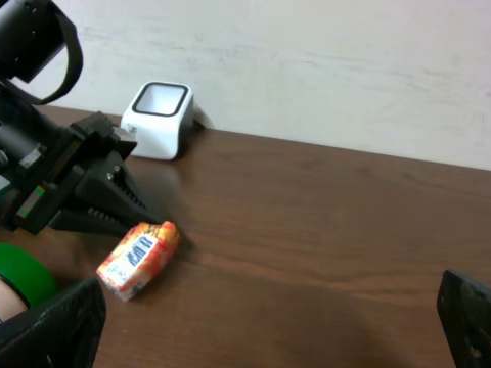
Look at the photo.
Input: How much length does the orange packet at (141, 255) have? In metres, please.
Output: 0.068 metres.
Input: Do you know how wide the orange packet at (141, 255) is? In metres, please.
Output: 0.040 metres.
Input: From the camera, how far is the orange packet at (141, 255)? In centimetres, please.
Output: 25.8 centimetres.
